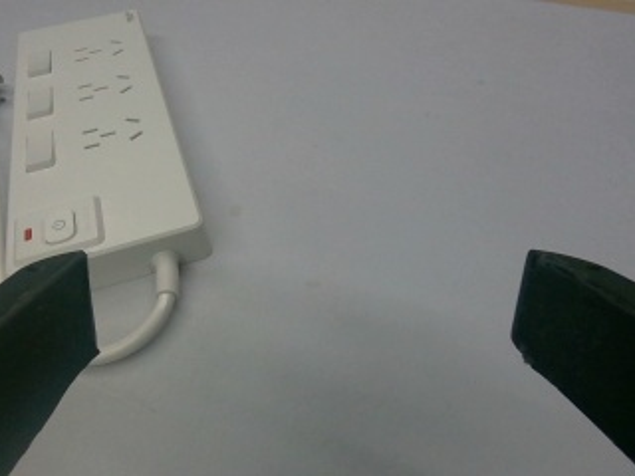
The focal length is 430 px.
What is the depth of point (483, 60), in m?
0.298
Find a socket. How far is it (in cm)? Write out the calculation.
Pixel: (102, 201)
Edge pixels: (10, 172), (174, 131)
Apparent size = √((174 − 10)² + (172 − 131)²) = 169 px
Real size ≈ 8.5 cm
Distance from the camera = focal length × real size ÷ apparent size = 430 × 8.5 ÷ 169 = 21.6 cm
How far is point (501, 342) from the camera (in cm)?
17.7
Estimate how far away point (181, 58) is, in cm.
31.6
